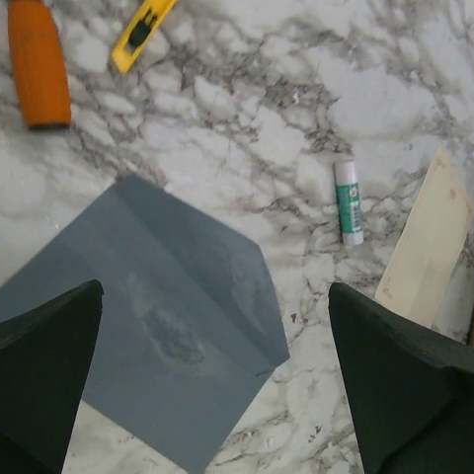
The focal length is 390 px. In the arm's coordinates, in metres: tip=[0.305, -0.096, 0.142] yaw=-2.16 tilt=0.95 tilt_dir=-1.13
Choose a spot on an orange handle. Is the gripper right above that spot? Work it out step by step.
Orange handle: pixel (39, 71)
Going straight down, the gripper lands at: (104, 254)
Gap right in the picture ≈ -0.041 m
Gap up in the picture ≈ 0.100 m
Picture right, in the arm's axes = (cos(yaw), sin(yaw)) = (cos(-2.16), sin(-2.16)) = (-0.556, -0.831)
Picture up, in the arm's axes = (-sin(yaw), cos(yaw)) = (0.831, -0.556)
Move = gap right · picture right + gap up · picture up = -0.041 · (-0.556, -0.831) + 0.100 · (0.831, -0.556) = (0.106, -0.022) m
Target = tip + move = (0.305, -0.096) + (0.106, -0.022) = (0.411, -0.118) m
Distance to move = √(0.106² + (-0.022)²) = 0.108 m
Lined up (within 0.02 m)? 0.108 ≥ 0.02, so no
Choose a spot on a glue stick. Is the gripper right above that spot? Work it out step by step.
Glue stick: pixel (349, 197)
Going straight down, the gripper lands at: (104, 254)
Gap right in the picture ≈ 0.226 m
Gap up in the picture ≈ 0.039 m
Picture right, in the arm's axes = (cos(yaw), sin(yaw)) = (cos(-2.16), sin(-2.16)) = (-0.556, -0.831)
Picture up, in the arm's axes = (-sin(yaw), cos(yaw)) = (0.831, -0.556)
Move = gap right · picture right + gap up · picture up = 0.226 · (-0.556, -0.831) + 0.039 · (0.831, -0.556) = (-0.093, -0.209) m
Target = tip + move = (0.305, -0.096) + (-0.093, -0.209) = (0.212, -0.305) m
Distance to move = √((-0.093)² + (-0.209)²) = 0.229 m
Lined up (within 0.02 m)? 0.229 ≥ 0.02, so no
